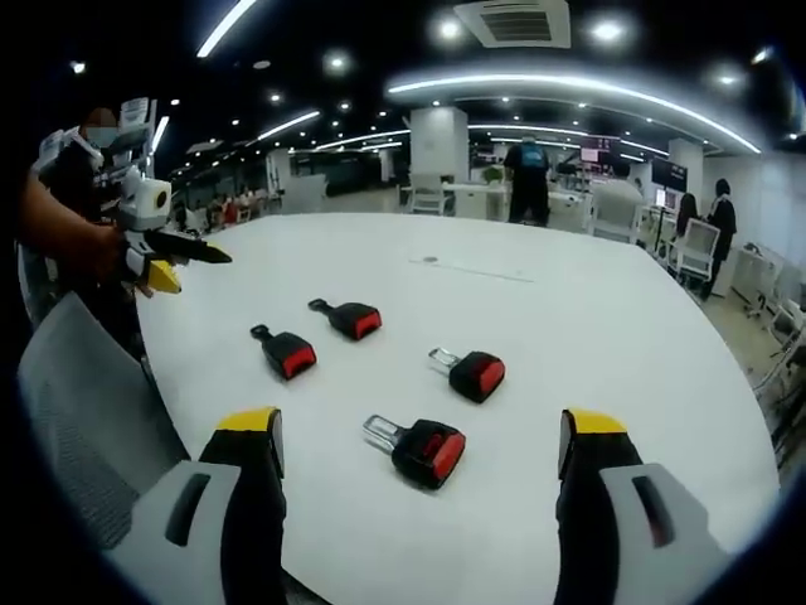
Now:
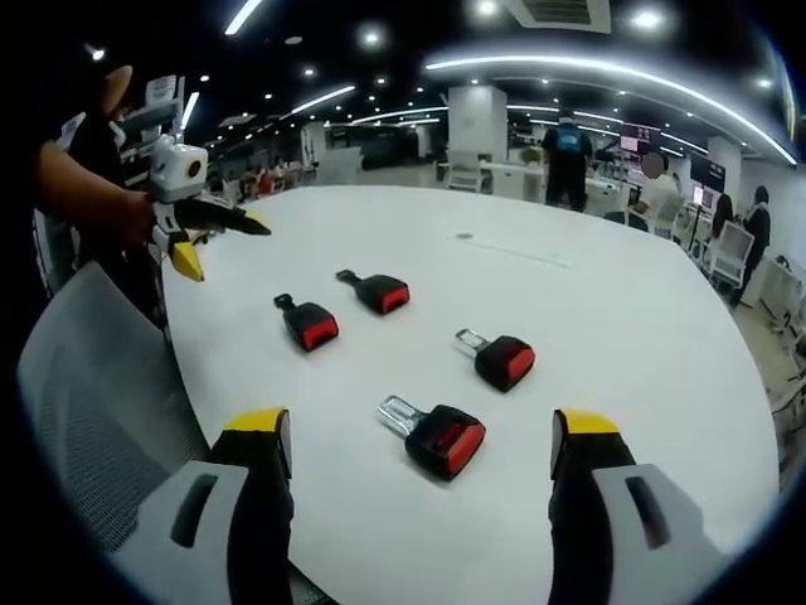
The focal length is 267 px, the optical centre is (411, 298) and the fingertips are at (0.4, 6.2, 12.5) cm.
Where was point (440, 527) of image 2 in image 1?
[433, 532]
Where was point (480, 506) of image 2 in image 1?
[468, 512]
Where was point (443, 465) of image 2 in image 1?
[430, 474]
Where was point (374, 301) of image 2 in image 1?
[348, 328]
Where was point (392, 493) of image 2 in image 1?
[381, 504]
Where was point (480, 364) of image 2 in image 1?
[454, 380]
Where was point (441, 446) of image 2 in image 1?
[426, 457]
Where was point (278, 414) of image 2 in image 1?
[270, 413]
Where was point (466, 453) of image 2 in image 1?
[450, 461]
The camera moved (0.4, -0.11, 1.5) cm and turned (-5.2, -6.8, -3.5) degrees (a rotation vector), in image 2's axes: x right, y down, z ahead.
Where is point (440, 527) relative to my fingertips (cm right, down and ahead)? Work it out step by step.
Match in image 1: (433, 532)
Lens distortion: too large to triangulate
Depth ≈ 13.2 cm
Right of the camera ≈ 1.9 cm
Down from the camera ≈ 15.7 cm
From the fingertips = (right, down, depth) - fingertips = (1.9, 15.7, 13.2) - (0.4, 6.2, 12.5) = (1.5, 9.5, 0.7) cm
Is that point where the fingertips would close? no
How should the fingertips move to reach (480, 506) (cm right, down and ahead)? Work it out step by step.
Match in image 1: (468, 512)
Lens distortion: too large to triangulate
Depth ≈ 14.3 cm
Right of the camera ≈ 4.9 cm
Down from the camera ≈ 14.8 cm
From the fingertips = (right, down, depth) - fingertips = (4.9, 14.8, 14.3) - (0.4, 6.2, 12.5) = (4.5, 8.6, 1.8) cm
Is that point where the fingertips would close? no
